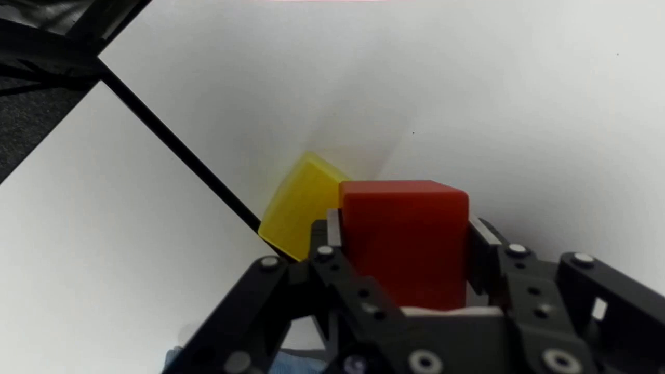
### What distance is there between the yellow cube at x=296, y=207 and the red cube at x=405, y=250? In m, please.
The distance of the yellow cube at x=296, y=207 from the red cube at x=405, y=250 is about 0.07 metres.

### I need the depth offset of the yellow cube at x=296, y=207 relative to the red cube at x=405, y=250, please. In m, please.
The depth of the yellow cube at x=296, y=207 exceeds that of the red cube at x=405, y=250 by 0.04 metres.

### What distance separates the spot at x=516, y=127 from the camera? In m, please.
Seen from the camera, the spot at x=516, y=127 lies at a depth of 0.24 metres.

### which one is more distant the spot at x=358, y=190 or the spot at x=80, y=226
Out of the spot at x=358, y=190 and the spot at x=80, y=226, the one further from the camera is the spot at x=80, y=226.

### What's the camera depth reading for the spot at x=162, y=325? In m, please.
From the viewpoint of this photo, the spot at x=162, y=325 is 0.26 metres away.

### Less than 0.58 metres between the lens and the spot at x=41, y=178? Reply YES or NO.
YES

